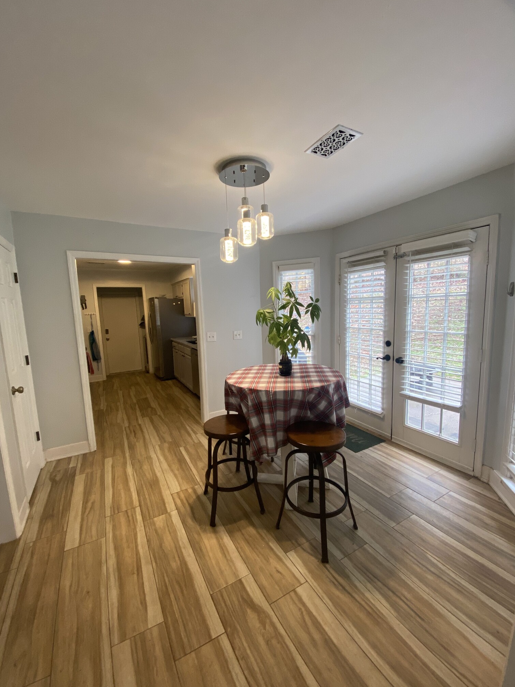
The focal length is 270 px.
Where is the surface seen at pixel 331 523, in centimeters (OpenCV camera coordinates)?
(49, 120, 180)

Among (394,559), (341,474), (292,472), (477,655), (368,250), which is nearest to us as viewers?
(477,655)

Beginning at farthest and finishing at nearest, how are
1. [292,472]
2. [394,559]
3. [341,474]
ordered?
[341,474] > [292,472] > [394,559]

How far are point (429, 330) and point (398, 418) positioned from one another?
963 mm

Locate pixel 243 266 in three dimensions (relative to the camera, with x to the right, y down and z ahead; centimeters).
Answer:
(-19, -100, 355)

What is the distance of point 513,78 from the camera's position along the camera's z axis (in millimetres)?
1176

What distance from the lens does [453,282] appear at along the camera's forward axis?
2.25 metres

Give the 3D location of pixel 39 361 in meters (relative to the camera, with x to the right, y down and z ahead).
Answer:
(-2.10, 0.17, 2.60)

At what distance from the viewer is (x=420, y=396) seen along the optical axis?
256 centimetres

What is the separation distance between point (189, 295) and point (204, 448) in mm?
3268

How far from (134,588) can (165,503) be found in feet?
2.12

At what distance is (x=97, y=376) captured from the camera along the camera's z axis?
5.75 metres

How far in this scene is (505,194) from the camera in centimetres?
195

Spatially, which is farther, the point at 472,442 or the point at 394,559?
the point at 472,442

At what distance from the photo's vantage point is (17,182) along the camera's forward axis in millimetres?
1914

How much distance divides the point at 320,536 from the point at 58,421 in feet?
8.65

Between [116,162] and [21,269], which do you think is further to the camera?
[21,269]

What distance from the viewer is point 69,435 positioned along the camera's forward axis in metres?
2.77

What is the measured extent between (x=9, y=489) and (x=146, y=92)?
2.37m

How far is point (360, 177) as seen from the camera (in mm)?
2038

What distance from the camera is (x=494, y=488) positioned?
2.07 meters

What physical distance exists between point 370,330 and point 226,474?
209 cm

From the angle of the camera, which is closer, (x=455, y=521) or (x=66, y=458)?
(x=455, y=521)
